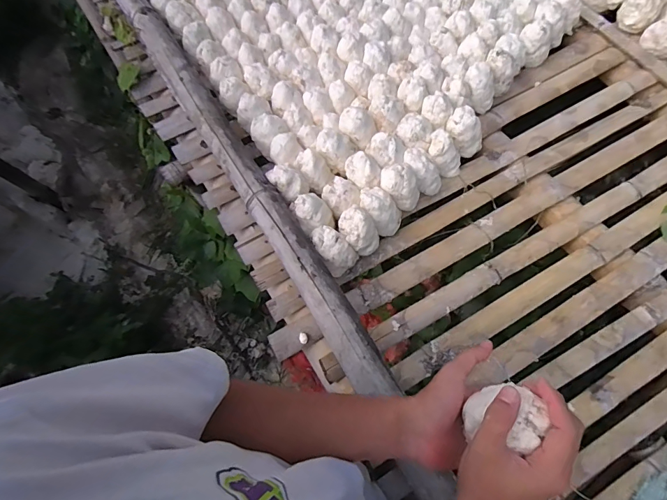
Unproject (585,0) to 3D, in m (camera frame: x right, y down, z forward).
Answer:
(0.610, -0.605, 0.943)

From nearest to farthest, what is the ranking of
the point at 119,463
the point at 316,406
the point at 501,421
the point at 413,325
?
1. the point at 119,463
2. the point at 501,421
3. the point at 316,406
4. the point at 413,325

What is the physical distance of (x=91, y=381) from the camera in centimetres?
22.2

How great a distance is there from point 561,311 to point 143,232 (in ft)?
4.627

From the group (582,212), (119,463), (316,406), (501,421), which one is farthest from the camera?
(582,212)

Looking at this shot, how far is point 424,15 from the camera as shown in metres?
0.879

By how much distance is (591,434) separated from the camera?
0.606 m

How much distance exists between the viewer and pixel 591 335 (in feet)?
2.192

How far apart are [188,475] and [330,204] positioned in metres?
0.532

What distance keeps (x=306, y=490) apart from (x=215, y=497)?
0.295 ft

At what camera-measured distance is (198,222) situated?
110.2cm

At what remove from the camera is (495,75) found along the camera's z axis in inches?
32.00

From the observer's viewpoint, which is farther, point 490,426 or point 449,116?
point 449,116

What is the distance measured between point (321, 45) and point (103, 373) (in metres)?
0.786

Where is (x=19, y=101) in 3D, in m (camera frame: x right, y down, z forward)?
(-1.371, -0.648, 1.702)

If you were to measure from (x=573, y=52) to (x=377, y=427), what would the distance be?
976mm

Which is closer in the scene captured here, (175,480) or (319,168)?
(175,480)

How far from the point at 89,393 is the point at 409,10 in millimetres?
957

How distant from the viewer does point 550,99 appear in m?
0.861

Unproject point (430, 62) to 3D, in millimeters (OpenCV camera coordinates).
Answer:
(198, -383, 796)

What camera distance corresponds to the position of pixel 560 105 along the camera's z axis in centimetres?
85.8

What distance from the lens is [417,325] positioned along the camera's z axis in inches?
26.42

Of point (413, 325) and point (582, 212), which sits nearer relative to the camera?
point (413, 325)
